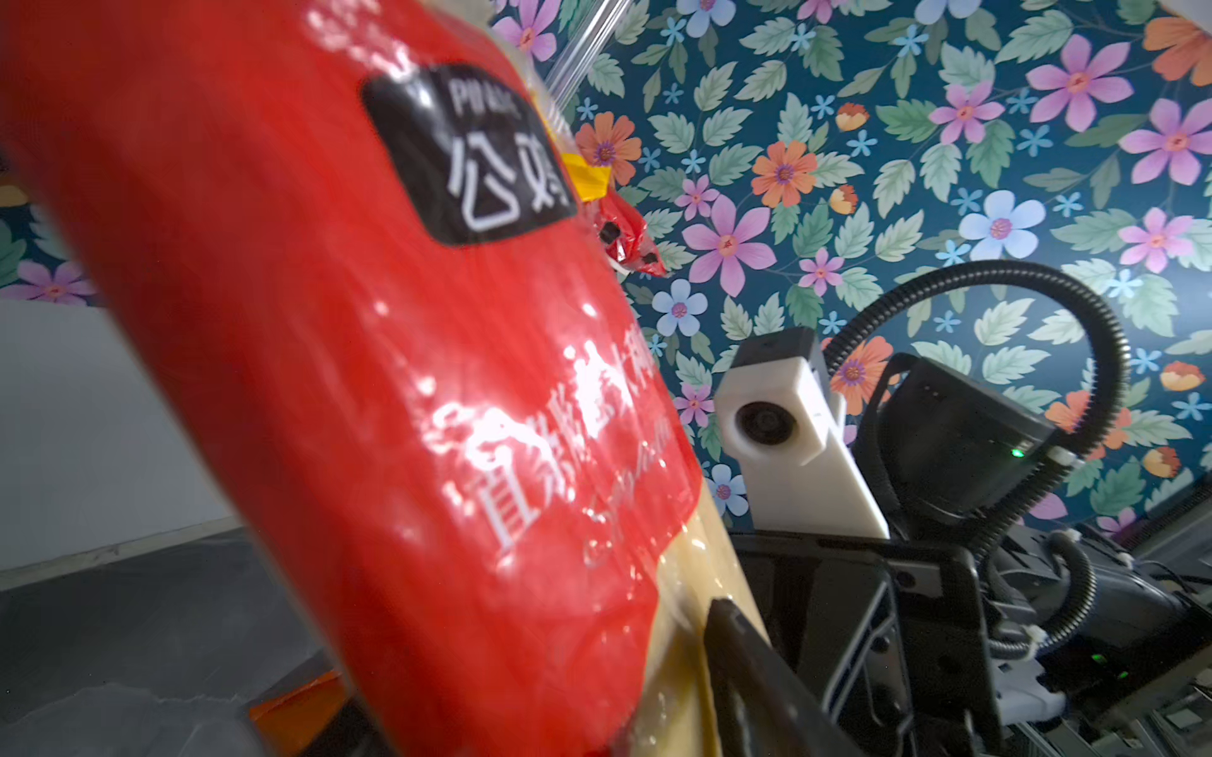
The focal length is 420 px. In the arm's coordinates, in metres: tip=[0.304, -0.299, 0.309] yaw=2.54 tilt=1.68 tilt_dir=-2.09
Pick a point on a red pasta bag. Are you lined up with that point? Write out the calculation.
Red pasta bag: pixel (292, 169)
Going straight down, the gripper lands at: (586, 620)
Error right in the image ≈ -0.076 m
Error up in the image ≈ -0.025 m (measured parallel to the ground, though from here the point appears above the landing spot)
Image right, in the arm's axes = (cos(yaw), sin(yaw)) = (cos(2.54), sin(2.54)) = (-0.824, 0.566)
Image up, in the arm's axes = (-sin(yaw), cos(yaw)) = (-0.566, -0.824)
Move = error right · image right + error up · image up = -0.076 · (-0.824, 0.566) + (-0.025) · (-0.566, -0.824) = (0.077, -0.022) m
New position = tip + move = (0.304, -0.299) + (0.077, -0.022) = (0.381, -0.321) m
Length of the move = √(0.077² + (-0.022)²) = 0.080 m
Lined up (within 0.02 m)? 0.080 ≥ 0.02, so no
